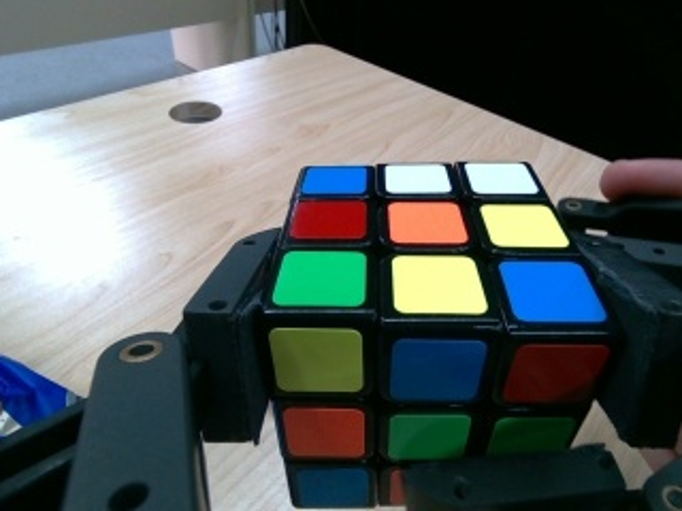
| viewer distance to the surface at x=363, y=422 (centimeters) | 8.5 |
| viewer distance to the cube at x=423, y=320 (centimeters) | 7.0 |
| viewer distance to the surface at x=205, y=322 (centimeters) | 7.0 |
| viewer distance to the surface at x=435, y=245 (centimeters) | 8.5 |
